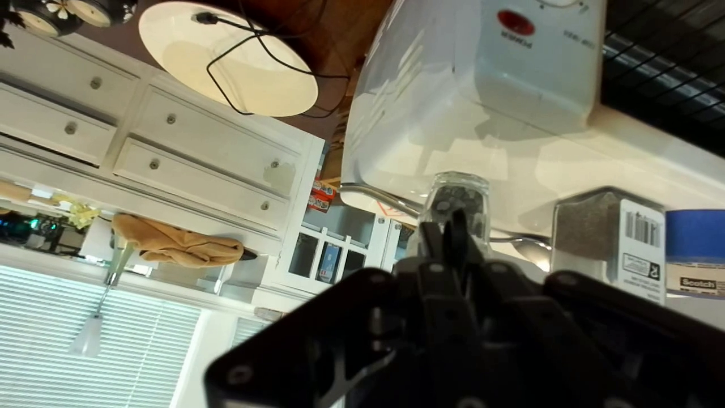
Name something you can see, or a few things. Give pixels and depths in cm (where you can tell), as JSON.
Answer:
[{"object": "spoon", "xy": [529, 247], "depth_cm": 32.6}, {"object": "glass", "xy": [462, 195]}]

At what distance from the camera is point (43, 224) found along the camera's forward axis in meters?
2.941

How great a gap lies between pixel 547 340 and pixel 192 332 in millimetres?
1925

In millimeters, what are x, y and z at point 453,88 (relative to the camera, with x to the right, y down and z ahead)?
(37, -49, 176)

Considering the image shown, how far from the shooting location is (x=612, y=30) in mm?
330

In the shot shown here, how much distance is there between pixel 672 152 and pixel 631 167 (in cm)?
1.7

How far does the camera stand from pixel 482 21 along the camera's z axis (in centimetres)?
16.1

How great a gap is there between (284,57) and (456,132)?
1.092ft

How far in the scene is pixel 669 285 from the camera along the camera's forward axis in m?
0.286

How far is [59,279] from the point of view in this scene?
148.8 centimetres

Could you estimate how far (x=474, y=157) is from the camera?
0.717 ft

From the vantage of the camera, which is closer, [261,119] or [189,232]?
[189,232]

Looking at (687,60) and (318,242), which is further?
(318,242)

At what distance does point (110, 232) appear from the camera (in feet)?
5.352

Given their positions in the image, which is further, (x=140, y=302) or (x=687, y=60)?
(x=140, y=302)

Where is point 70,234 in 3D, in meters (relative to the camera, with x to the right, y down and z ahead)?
(-2.159, 0.215, 3.039)

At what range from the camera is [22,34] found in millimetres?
1236

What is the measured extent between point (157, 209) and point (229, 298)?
2.044 feet
